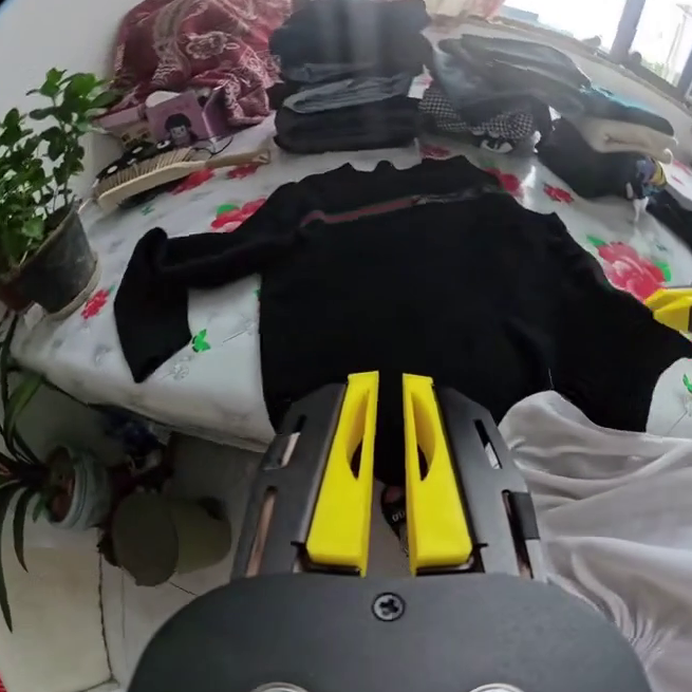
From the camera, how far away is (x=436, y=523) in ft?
0.200

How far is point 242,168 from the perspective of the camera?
2.355 feet

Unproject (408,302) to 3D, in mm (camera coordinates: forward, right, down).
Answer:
(406, 86, -61)

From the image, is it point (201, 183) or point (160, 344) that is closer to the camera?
point (160, 344)

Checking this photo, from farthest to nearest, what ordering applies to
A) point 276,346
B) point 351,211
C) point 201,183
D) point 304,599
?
1. point 201,183
2. point 351,211
3. point 276,346
4. point 304,599

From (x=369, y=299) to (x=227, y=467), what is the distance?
1.120 metres

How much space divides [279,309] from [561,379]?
39.8cm

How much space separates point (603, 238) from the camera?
1.582 feet

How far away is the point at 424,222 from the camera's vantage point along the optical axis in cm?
49.5

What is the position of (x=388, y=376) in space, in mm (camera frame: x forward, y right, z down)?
(346, 49, 36)

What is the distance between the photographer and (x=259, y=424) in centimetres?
37.7

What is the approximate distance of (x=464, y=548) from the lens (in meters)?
0.054

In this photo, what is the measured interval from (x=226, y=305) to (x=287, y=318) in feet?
0.397

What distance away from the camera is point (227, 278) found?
1.564ft

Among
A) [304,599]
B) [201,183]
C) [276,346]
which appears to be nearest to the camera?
[304,599]

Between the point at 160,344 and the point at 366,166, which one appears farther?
the point at 366,166

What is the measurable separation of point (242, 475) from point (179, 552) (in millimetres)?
475

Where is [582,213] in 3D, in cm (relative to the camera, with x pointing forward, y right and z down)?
(52.9, 54.9, -33.9)

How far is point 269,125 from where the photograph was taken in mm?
903

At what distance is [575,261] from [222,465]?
4.615ft

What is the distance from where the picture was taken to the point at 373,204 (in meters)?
0.541

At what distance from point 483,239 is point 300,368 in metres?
0.369

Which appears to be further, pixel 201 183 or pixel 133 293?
pixel 201 183
